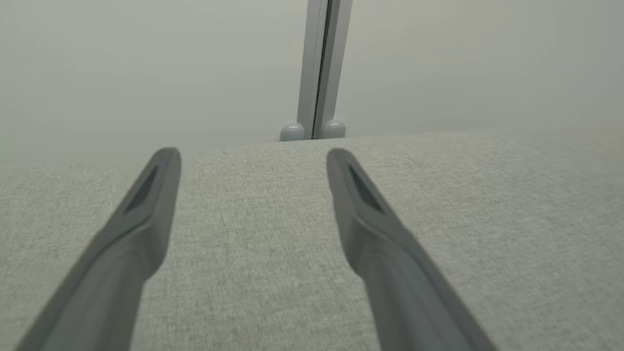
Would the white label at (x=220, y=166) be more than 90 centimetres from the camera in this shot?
Not found.
What's the distance between the surface at (x=531, y=116) and the surface at (x=173, y=331)? Roughly is fine. Don't use digits.
Seventy-eight centimetres.
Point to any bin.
Not in this picture.
Is an upright grey metal post in the frame?
Yes.
Find a pale wall panel and give the pixel.
(x=0, y=4)
